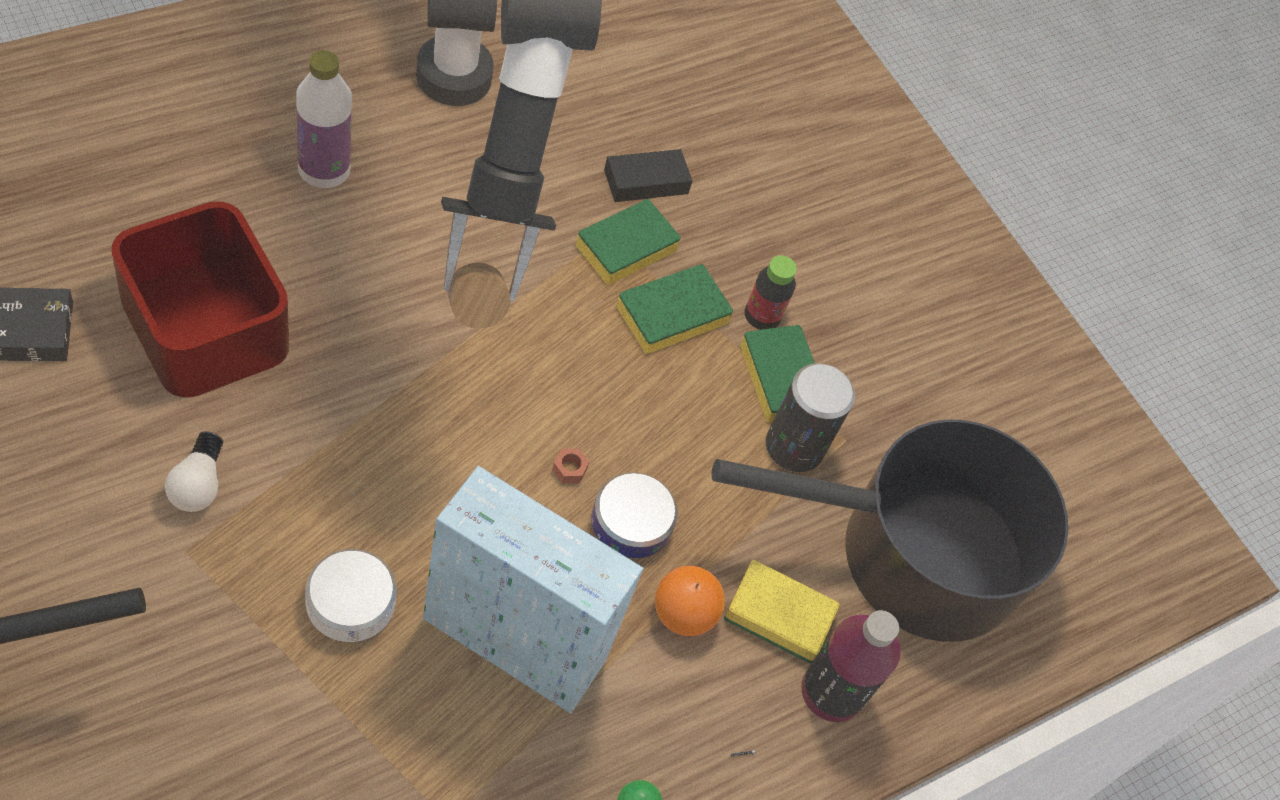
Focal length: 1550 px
Check which of the sponge near [627, 241] and the can near [350, 595] is farther from the camera. Answer in a sentence.
=> The sponge is the farther one.
Check which of the spot at pixel [1164, 320] and the bulb near [196, 475] is farther from the camera. Answer in a sentence.
=> The spot at pixel [1164, 320] is the farther one.
Check which of the spot at pixel [474, 281] and the spot at pixel [21, 351] is farther from the camera. Answer in a sentence.
=> The spot at pixel [21, 351] is the farther one.
Check which of the spot at pixel [1053, 648] and the spot at pixel [515, 46] is farther from the camera. Answer in a sentence.
=> The spot at pixel [1053, 648] is the farther one.
